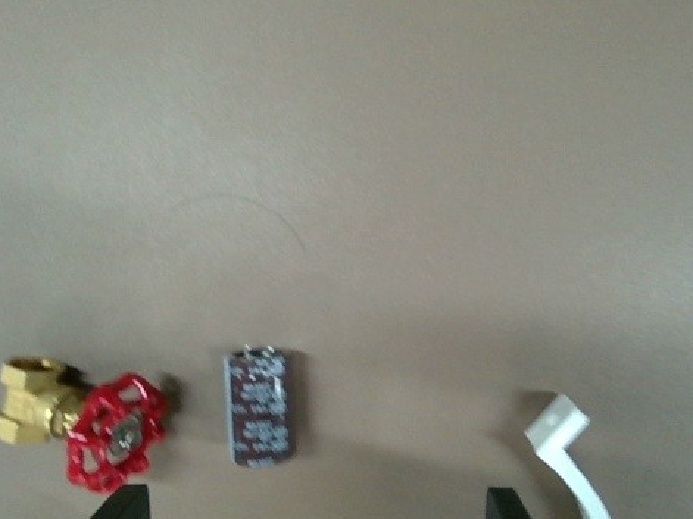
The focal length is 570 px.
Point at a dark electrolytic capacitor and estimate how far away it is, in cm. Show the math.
Position in the image: (261, 407)
Opposite edges: (225, 409), (290, 405)
Apparent size = √((290 − 225)² + (409 − 405)²) = 65 px
Actual size ≈ 2.7 cm
Depth = focal length × actual size ÷ apparent size = 570 × 2.7 ÷ 65 = 23.7 cm
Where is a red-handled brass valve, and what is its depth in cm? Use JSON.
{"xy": [114, 432], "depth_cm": 23.1}
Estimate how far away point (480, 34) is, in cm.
24.7
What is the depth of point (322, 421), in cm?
26.5
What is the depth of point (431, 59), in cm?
24.9
